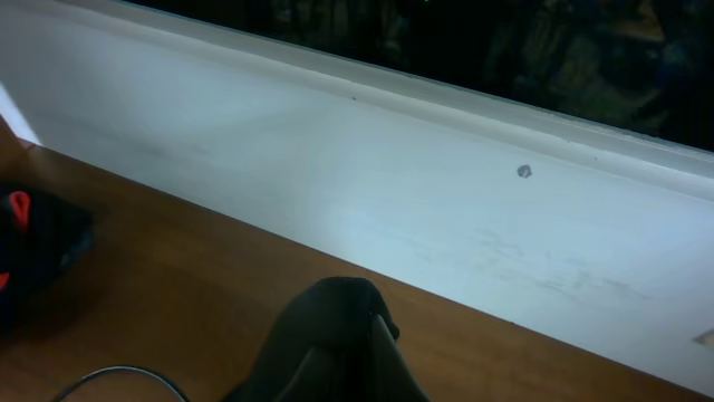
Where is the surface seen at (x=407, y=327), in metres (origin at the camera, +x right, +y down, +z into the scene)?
(0.097, 0.230, 0.651)

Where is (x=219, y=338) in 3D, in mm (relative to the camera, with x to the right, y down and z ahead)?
(-226, 234, 606)

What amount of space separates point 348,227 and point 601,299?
0.419 m

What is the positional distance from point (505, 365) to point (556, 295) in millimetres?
150

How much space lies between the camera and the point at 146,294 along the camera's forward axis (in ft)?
2.126

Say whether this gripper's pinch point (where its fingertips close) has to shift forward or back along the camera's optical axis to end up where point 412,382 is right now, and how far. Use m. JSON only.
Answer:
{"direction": "back", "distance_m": 0.035}

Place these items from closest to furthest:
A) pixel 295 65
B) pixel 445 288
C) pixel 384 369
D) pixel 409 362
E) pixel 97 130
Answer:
pixel 384 369, pixel 295 65, pixel 409 362, pixel 445 288, pixel 97 130

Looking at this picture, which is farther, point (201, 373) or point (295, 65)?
point (201, 373)

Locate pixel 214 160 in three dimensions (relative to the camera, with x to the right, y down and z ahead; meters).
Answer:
(-0.259, -0.074, 0.674)

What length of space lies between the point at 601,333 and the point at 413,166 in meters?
0.441

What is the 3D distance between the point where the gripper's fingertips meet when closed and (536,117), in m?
0.414

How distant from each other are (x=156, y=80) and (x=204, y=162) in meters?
0.165

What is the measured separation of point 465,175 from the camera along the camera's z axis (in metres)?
0.489

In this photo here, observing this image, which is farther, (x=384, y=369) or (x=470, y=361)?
(x=470, y=361)

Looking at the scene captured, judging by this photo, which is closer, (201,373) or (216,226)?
(201,373)

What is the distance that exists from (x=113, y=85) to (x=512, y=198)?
68.7 centimetres

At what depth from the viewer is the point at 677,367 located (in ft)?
1.950

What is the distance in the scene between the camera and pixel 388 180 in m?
0.549

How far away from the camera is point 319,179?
23.78 inches

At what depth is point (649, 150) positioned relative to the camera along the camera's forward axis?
39.7cm

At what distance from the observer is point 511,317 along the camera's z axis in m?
0.666

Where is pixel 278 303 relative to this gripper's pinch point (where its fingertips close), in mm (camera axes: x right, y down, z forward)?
(-138, 154, 566)

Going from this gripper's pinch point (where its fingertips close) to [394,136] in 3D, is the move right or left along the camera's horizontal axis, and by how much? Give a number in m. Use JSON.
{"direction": "right", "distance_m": 0.055}

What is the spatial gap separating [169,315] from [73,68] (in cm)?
47.5

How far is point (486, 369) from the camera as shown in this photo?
610mm

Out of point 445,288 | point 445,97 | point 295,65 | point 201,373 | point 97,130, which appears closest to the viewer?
point 445,97

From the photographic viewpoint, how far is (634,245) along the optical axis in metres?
0.466
